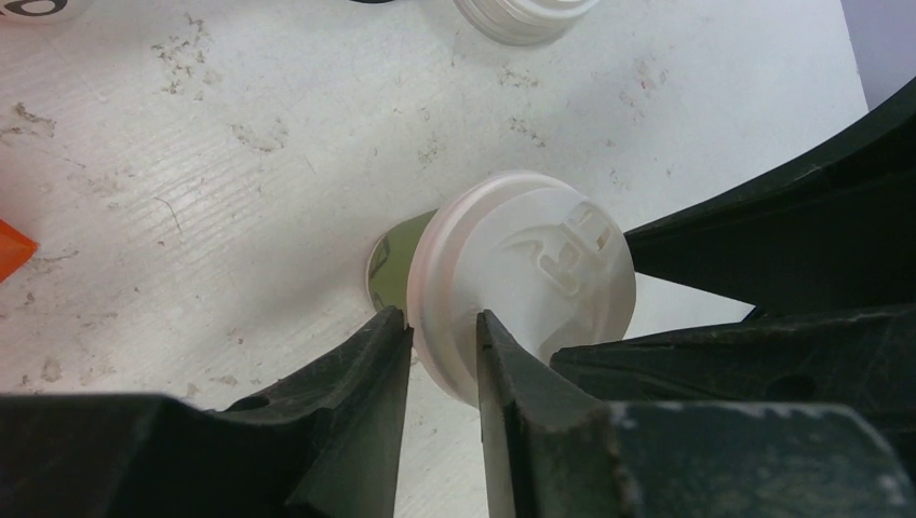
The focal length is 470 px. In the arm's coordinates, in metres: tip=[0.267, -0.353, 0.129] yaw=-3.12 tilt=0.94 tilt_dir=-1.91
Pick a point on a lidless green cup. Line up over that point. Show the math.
Lidless green cup: pixel (395, 247)
Going straight down, the gripper lands at: (439, 317)
Error right in the picture ≈ 0.020 m, after correcting for the viewing angle (in raw pixels, the point is left of the landing spot)
Error up in the picture ≈ 0.024 m
Picture right, in the arm's axes = (cos(yaw), sin(yaw)) = (cos(-3.12), sin(-3.12)) = (-1.000, -0.022)
Picture up, in the arm's axes = (-sin(yaw), cos(yaw)) = (0.022, -1.000)
Move = error right · picture right + error up · picture up = 0.020 · (-1.000, -0.022) + 0.024 · (0.022, -1.000) = (-0.019, -0.024) m
New position = tip + move = (0.267, -0.353) + (-0.019, -0.024) = (0.248, -0.377) m
Distance to move = √((-0.019)² + (-0.024)²) = 0.031 m
Already lined up (within 0.02 m)? 0.031 ≥ 0.02, so no
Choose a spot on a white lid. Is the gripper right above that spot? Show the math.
White lid: pixel (523, 253)
Going straight down, the gripper lands at: (439, 317)
Error right in the picture ≈ 0.029 m
Error up in the picture ≈ 0.020 m
Picture right, in the arm's axes = (cos(yaw), sin(yaw)) = (cos(-3.12), sin(-3.12)) = (-1.000, -0.022)
Picture up, in the arm's axes = (-sin(yaw), cos(yaw)) = (0.022, -1.000)
Move = error right · picture right + error up · picture up = 0.029 · (-1.000, -0.022) + 0.020 · (0.022, -1.000) = (-0.029, -0.021) m
New position = tip + move = (0.267, -0.353) + (-0.029, -0.021) = (0.238, -0.374) m
Distance to move = √((-0.029)² + (-0.021)²) = 0.036 m
Lined up (within 0.02 m)? 0.036 ≥ 0.02, so no
